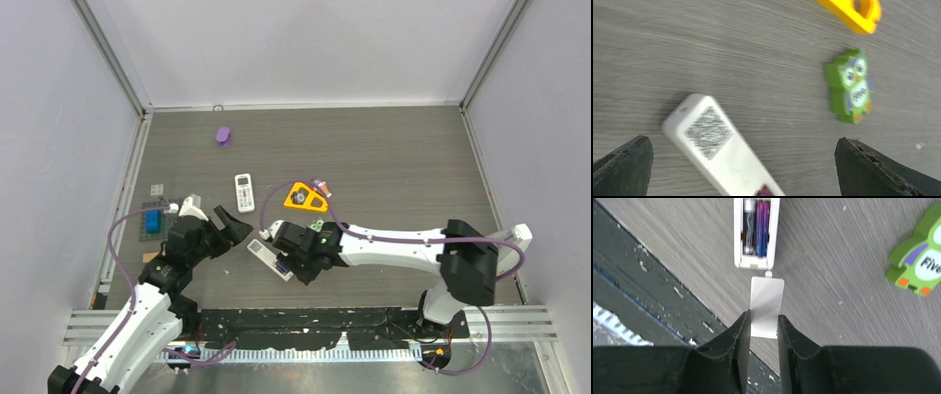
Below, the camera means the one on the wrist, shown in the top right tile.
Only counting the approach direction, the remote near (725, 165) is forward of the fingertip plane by 37 mm.
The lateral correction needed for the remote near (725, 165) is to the left.
